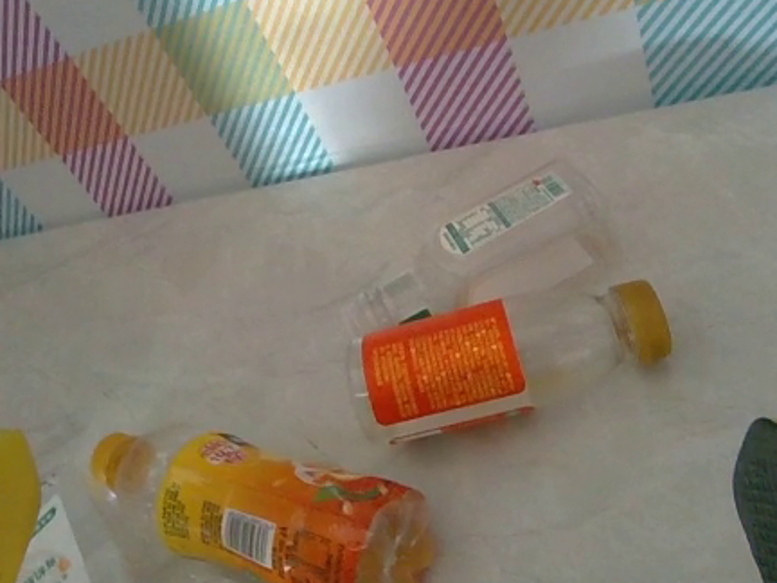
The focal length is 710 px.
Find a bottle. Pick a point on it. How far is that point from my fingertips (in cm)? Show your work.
Where the fingertips would meet: at (385, 461), depth ≈ 9.3 cm
Bottle: at (497, 358), depth ≈ 33.7 cm
Forward = object depth - fingertip depth = 33.7 - 9.3 = 24.4 cm
Right of the fingertips ≈ 5.7 cm
Down from the fingertips ≈ 4.3 cm
Distance = sqrt(forward^2 + right^2 + down^2) = sqrt(24.4^2 + 5.7^2 + 4.3^2) = 25.4 cm
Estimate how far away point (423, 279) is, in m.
0.404
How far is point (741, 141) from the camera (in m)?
0.451
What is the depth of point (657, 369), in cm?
35.9
